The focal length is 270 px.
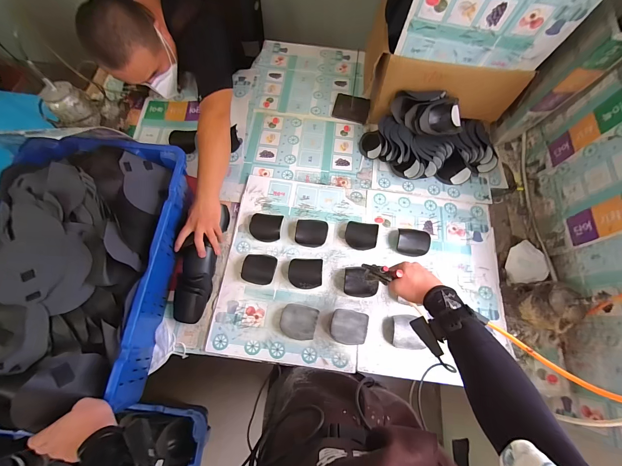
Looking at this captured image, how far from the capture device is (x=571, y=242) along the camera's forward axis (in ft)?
2.472

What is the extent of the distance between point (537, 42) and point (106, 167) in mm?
1120

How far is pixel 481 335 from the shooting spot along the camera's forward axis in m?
0.424

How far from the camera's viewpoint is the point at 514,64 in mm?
740

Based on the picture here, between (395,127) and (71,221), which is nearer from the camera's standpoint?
(71,221)

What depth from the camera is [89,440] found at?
0.448 metres

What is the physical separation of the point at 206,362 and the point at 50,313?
3.302 feet

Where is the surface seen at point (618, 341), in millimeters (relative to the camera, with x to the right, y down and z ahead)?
(695, 244, 616)

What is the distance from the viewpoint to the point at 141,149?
2.453 ft

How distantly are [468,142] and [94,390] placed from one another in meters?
1.152

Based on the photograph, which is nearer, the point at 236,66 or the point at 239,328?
the point at 239,328

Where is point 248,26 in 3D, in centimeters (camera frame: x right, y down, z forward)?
(-33.0, -108.8, 143.5)

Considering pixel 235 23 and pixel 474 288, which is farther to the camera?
pixel 235 23

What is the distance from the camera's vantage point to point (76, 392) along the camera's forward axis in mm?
522

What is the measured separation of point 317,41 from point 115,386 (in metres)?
2.076

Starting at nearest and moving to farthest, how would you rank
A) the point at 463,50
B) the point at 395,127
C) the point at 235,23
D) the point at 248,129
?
the point at 463,50, the point at 395,127, the point at 248,129, the point at 235,23

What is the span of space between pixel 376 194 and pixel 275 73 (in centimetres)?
65.3

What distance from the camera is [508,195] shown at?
2.943 feet

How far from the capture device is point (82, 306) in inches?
22.46

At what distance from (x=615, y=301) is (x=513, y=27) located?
0.682 metres

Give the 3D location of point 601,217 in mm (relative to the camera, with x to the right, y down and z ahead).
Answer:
(724, -39, 681)

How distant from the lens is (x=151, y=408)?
0.801 metres

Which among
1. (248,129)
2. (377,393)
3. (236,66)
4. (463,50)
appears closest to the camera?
(377,393)
